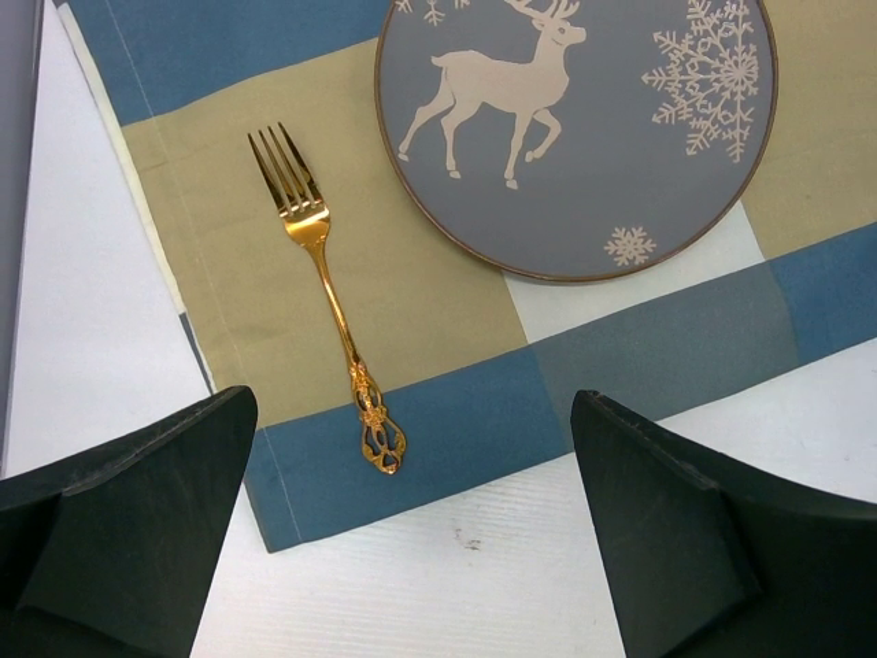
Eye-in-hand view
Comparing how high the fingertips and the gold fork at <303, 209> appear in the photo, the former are lower.
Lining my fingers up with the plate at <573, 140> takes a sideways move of 8.2 centimeters right.
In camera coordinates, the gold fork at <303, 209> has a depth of 30.5 centimeters.
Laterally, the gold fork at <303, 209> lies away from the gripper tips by 6.9 centimeters left.
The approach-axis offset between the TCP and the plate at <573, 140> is 19.1 centimeters.
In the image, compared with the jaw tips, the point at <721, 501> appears lower.
